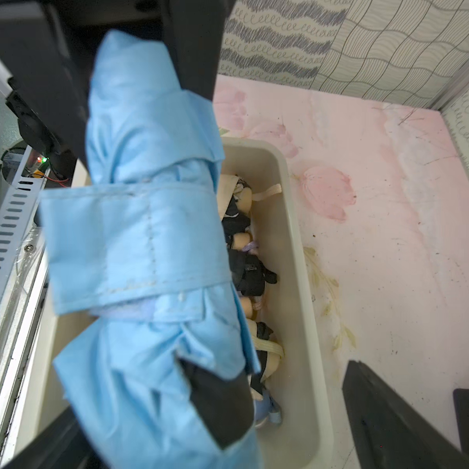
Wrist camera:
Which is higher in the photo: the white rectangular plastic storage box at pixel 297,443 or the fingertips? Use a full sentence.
In the photo, the fingertips appear higher than the white rectangular plastic storage box at pixel 297,443.
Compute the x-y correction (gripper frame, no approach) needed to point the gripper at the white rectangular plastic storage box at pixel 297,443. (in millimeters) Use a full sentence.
It's 51 mm right and 150 mm down in the gripper's frame.
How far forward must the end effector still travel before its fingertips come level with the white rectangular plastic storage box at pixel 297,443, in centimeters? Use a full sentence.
Ignoring sideways offset, the white rectangular plastic storage box at pixel 297,443 is ahead of the fingertips along the gripper's pointing direction by 5.5 cm.
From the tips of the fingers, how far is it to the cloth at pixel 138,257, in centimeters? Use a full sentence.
The straight-line distance between the gripper tips and the cloth at pixel 138,257 is 5.5 cm.
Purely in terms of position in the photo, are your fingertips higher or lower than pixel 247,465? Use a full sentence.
The fingertips are higher in the photo.
